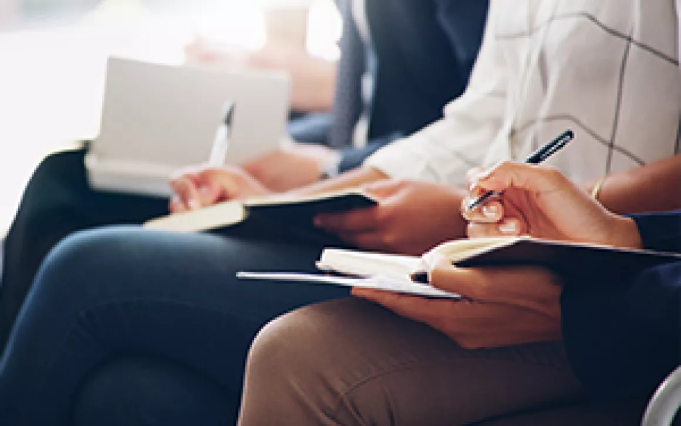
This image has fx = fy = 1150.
Which one is closer up, the point at x=481, y=363 or the point at x=175, y=304? point at x=481, y=363
Compare the depth of the notebook at x=264, y=212 and the point at x=538, y=185. Which is farther? notebook at x=264, y=212
Tell me the distance from the viewpoint to the point at x=199, y=308. Report lengths in centimeters. No need to be exact. Number only. 105
What's the spatial distance between the point at x=538, y=185 and the notebook at x=264, y=212? Report lengths in centimeters. No need to be exact. Number only. 30
